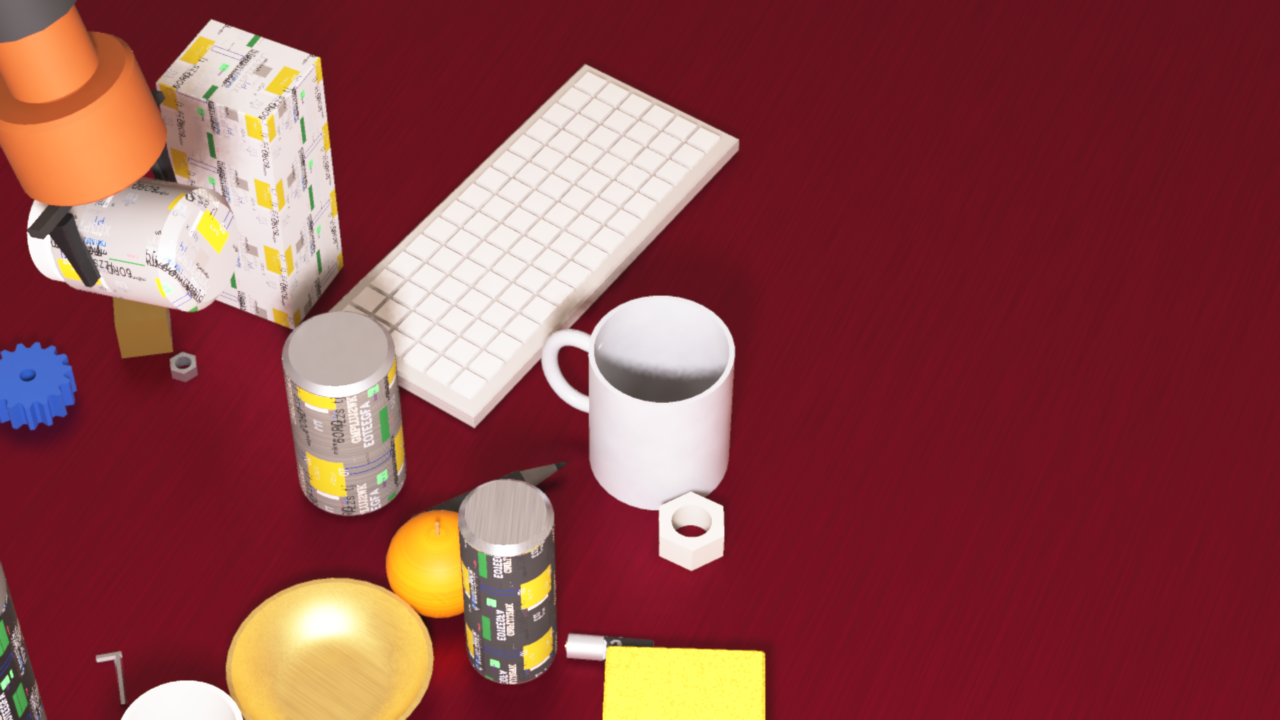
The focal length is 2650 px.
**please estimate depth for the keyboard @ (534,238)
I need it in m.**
about 1.75 m

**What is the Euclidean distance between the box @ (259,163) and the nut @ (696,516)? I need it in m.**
about 0.34 m

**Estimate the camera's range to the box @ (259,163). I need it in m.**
about 1.61 m

